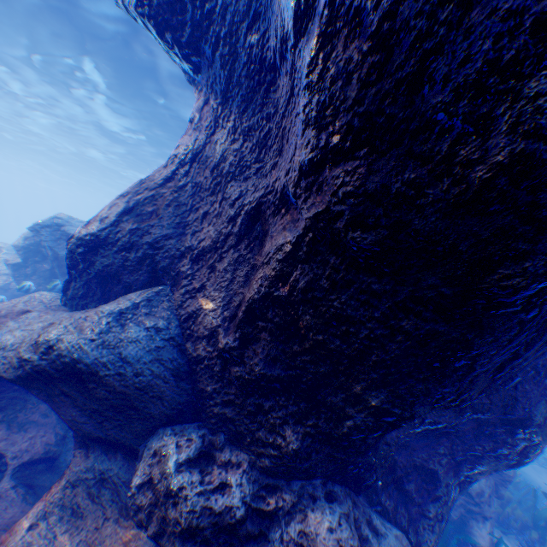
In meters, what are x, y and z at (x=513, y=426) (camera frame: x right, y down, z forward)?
(3.26, 2.08, 3.72)

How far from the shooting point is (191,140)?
4598 millimetres

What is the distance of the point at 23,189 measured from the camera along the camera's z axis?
259 feet

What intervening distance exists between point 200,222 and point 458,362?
3619mm

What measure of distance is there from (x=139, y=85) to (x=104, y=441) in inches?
633

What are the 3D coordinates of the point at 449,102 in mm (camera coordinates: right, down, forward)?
(951, -928, 1481)

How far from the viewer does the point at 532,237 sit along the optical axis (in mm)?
1485

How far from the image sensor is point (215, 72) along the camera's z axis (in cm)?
369

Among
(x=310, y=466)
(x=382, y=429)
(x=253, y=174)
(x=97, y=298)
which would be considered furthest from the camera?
(x=97, y=298)

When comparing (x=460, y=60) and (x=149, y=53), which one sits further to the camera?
(x=149, y=53)

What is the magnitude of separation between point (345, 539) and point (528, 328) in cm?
268

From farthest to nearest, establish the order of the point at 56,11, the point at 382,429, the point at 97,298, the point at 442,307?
1. the point at 56,11
2. the point at 97,298
3. the point at 382,429
4. the point at 442,307

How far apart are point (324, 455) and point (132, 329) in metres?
2.83

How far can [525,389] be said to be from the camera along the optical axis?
336 centimetres

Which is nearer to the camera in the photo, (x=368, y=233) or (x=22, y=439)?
(x=368, y=233)

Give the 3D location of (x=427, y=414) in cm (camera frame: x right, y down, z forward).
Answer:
(151, 138, 268)

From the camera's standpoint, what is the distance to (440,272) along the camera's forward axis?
73.5 inches

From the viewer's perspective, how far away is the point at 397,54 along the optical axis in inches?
60.2

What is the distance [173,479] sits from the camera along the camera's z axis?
2.89m

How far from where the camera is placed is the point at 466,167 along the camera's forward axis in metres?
1.53

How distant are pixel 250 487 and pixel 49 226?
360 inches

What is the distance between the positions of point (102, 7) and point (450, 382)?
1461cm

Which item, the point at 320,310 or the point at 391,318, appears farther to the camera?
the point at 320,310
